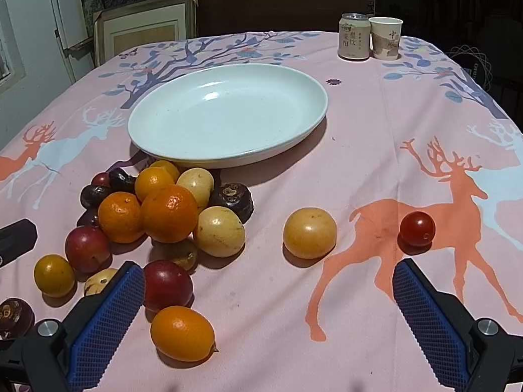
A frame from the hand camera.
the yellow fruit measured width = 0.041 metres
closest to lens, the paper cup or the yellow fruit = the yellow fruit
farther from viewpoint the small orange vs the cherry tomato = the cherry tomato
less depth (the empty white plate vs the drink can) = the empty white plate
